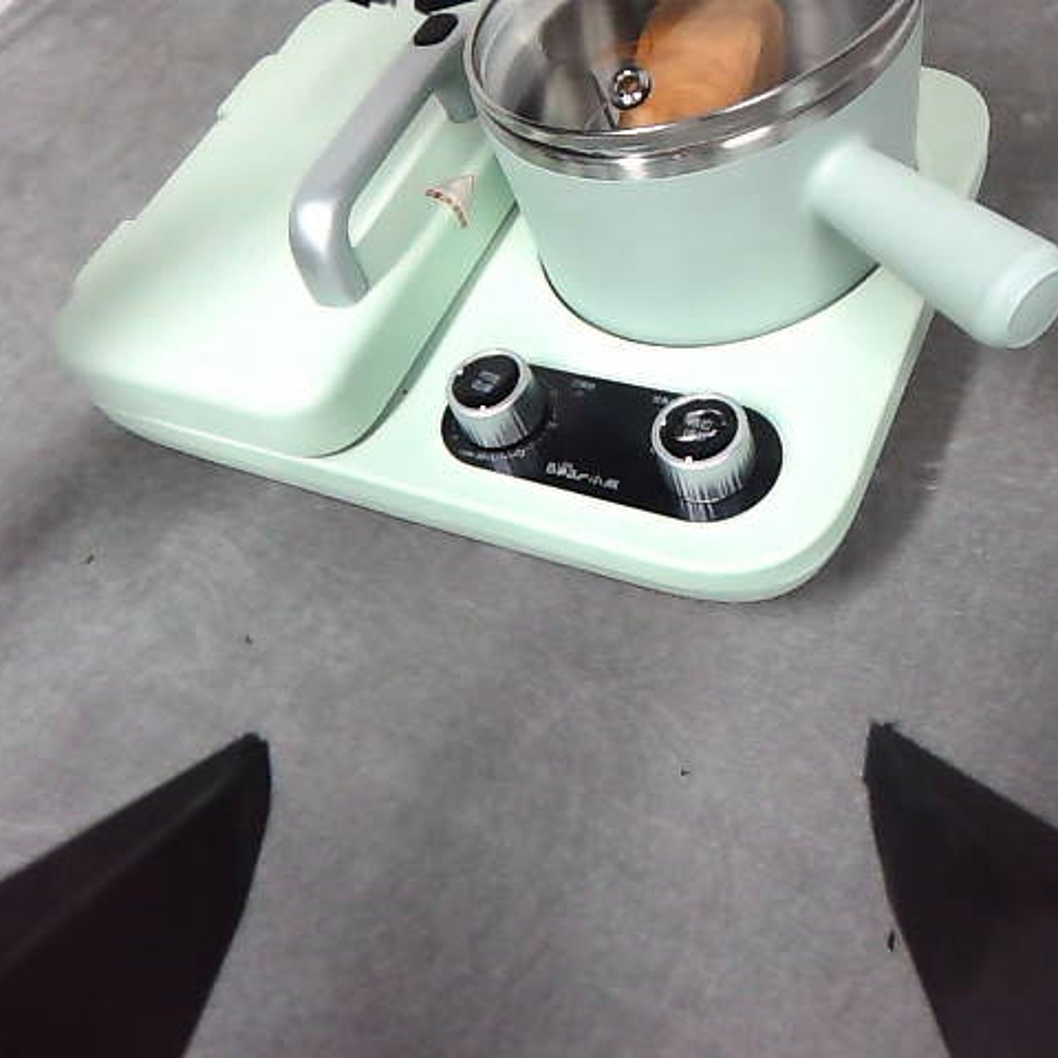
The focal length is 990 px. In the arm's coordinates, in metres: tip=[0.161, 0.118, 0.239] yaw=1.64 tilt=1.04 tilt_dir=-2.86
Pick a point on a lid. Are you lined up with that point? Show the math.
Lid: at (589, 87)
Going straight down, the gripper lands at: (812, 1054)
Offset right in the picture ≈ -0.020 m
Offset up in the picture ≈ 0.286 m
Picture right, in the arm's axes = (cos(yaw), sin(yaw)) = (cos(1.64), sin(1.64)) = (-0.069, 0.998)
Picture up, in the arm's axes = (-sin(yaw), cos(yaw)) = (-0.998, -0.069)
Move = offset right × picture right + offset up × picture up = -0.020 × (-0.069, 0.998) + 0.286 × (-0.998, -0.069) = (-0.284, -0.040) m
Goal = tip + move = (0.161, 0.118) + (-0.284, -0.040) = (-0.123, 0.078) m
Length of the move = √((-0.284)² + (-0.040)²) = 0.287 m
Lined up (within 0.02 m)? 0.287 ≥ 0.02, so no
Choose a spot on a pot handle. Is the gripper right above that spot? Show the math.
Pot handle: at (997, 276)
Going straight down, the gripper lands at: (812, 1054)
Offset right in the picture ≈ 0.090 m
Offset up in the picture ≈ 0.170 m
Picture right, in the arm's axes = (cos(yaw), sin(yaw)) = (cos(1.64), sin(1.64)) = (-0.069, 0.998)
Picture up, in the arm's axes = (-sin(yaw), cos(yaw)) = (-0.998, -0.069)
Move = offset right × picture right + offset up × picture up = 0.090 × (-0.069, 0.998) + 0.170 × (-0.998, -0.069) = (-0.176, 0.078) m
Goal = tip + move = (0.161, 0.118) + (-0.176, 0.078) = (-0.015, 0.196) m
Length of the move = √((-0.176)² + 0.078²) = 0.193 m
Lined up (within 0.02 m)? 0.193 ≥ 0.02, so no
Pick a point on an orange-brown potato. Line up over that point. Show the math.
Orange-brown potato: at (713, 54)
Going straight down, the gripper lands at: (812, 1054)
Offset right in the picture ≈ 0.024 m (measured in the arm's xy plane; from this camera angle, the point appears left of the landing spot)
Offset up in the picture ≈ 0.279 m
Picture right, in the arm's axes = (cos(yaw), sin(yaw)) = (cos(1.64), sin(1.64)) = (-0.069, 0.998)
Picture up, in the arm's axes = (-sin(yaw), cos(yaw)) = (-0.998, -0.069)
Move = offset right × picture right + offset up × picture up = 0.024 × (-0.069, 0.998) + 0.279 × (-0.998, -0.069) = (-0.280, 0.005) m
Goal = tip + move = (0.161, 0.118) + (-0.280, 0.005) = (-0.119, 0.123) m
Length of the move = √((-0.280)² + 0.005²) = 0.280 m
Lined up before the move (within 0.02 m)? 0.280 ≥ 0.02, so no
